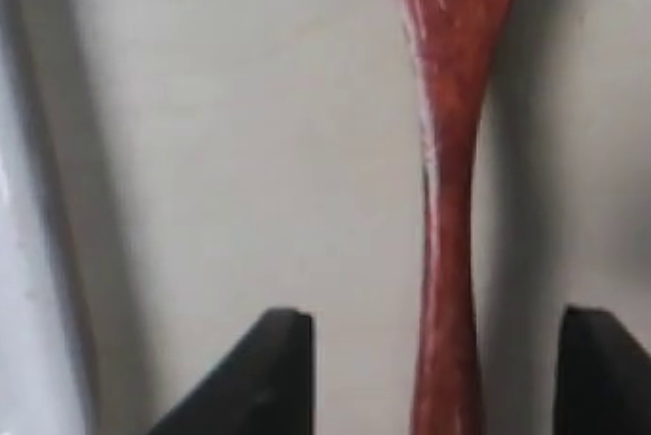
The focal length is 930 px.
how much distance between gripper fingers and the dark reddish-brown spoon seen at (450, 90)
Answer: approximately 0.043 m
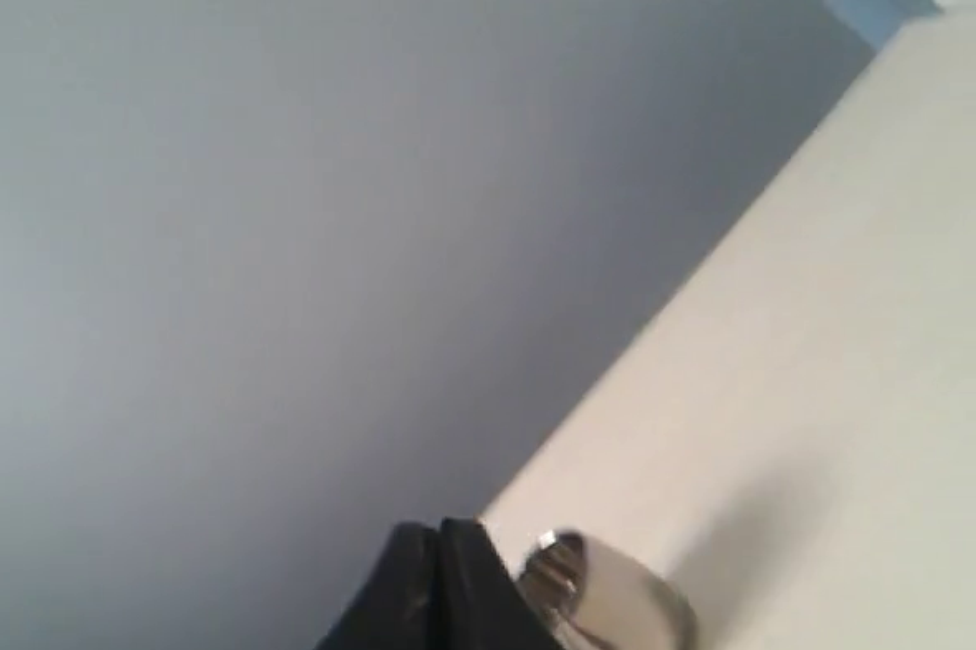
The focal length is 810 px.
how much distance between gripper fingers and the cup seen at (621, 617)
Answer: approximately 0.293 m
